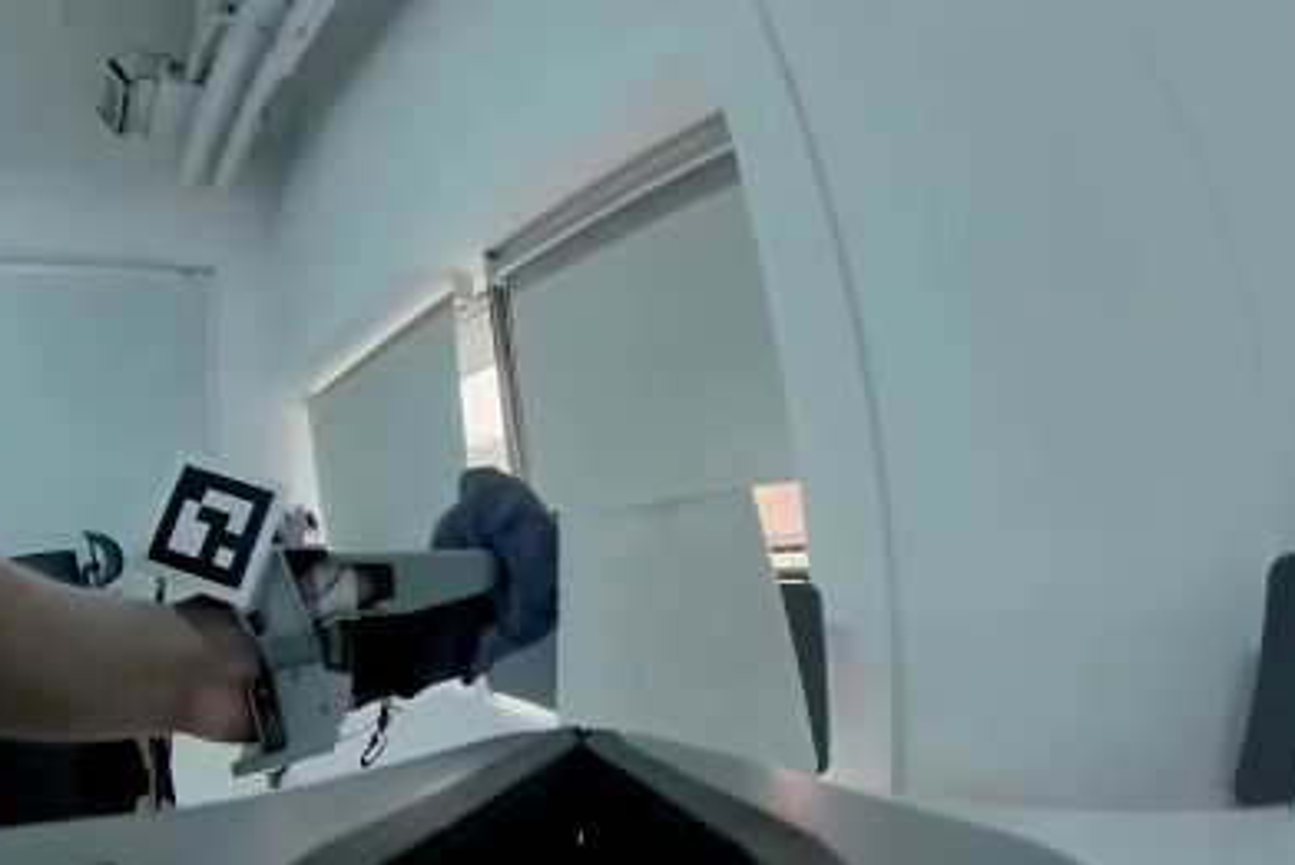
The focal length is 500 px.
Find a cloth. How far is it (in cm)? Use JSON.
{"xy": [515, 558], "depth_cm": 29.7}
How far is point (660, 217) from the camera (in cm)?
87.7
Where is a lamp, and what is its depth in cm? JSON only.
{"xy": [683, 628], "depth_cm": 24.6}
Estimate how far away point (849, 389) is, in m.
0.54
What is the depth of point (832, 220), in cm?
52.5
